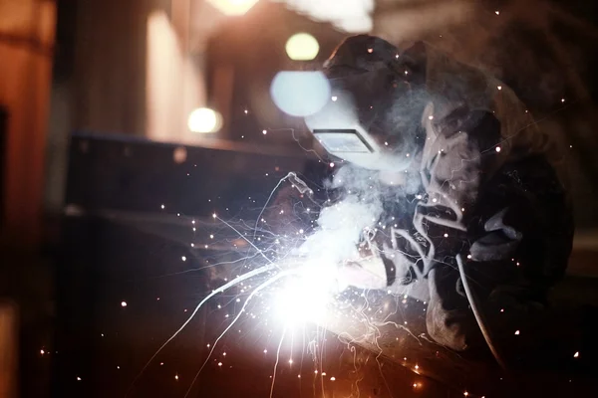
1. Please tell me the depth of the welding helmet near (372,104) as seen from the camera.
142.5 cm or so.
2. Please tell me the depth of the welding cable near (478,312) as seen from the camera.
139.9 cm or so.
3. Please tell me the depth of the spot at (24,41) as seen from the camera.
154.2 cm or so.
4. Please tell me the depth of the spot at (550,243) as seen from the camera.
138.5 cm or so.
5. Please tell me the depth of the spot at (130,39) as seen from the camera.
154.2 cm or so.
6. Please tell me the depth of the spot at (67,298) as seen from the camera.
154.6 cm or so.
